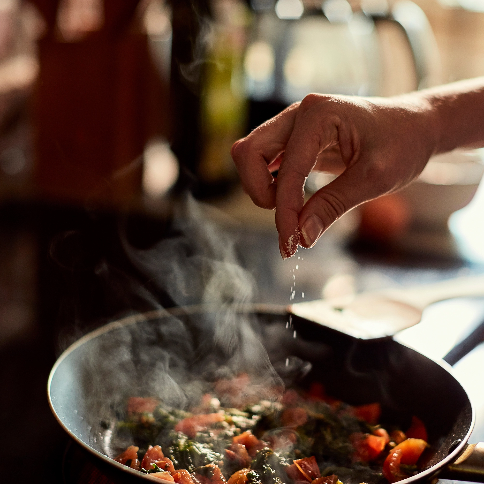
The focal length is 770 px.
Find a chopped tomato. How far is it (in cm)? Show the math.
Pixel: (198, 423)
Opposite edges: (175, 429), (223, 416)
Apparent size = √((223 − 175)² + (429 − 416)²) = 50 px
Physical size ≈ 2.9 cm
Depth = focal length × physical size ÷ apparent size = 770 × 2.9 ÷ 50 = 44.7 cm
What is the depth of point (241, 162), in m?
0.42
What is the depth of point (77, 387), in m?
0.42
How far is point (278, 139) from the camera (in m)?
0.42
